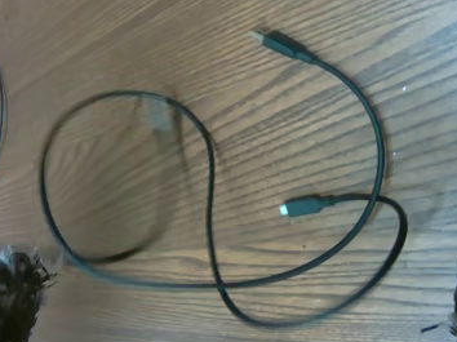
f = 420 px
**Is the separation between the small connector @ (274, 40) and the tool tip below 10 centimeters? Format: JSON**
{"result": false}

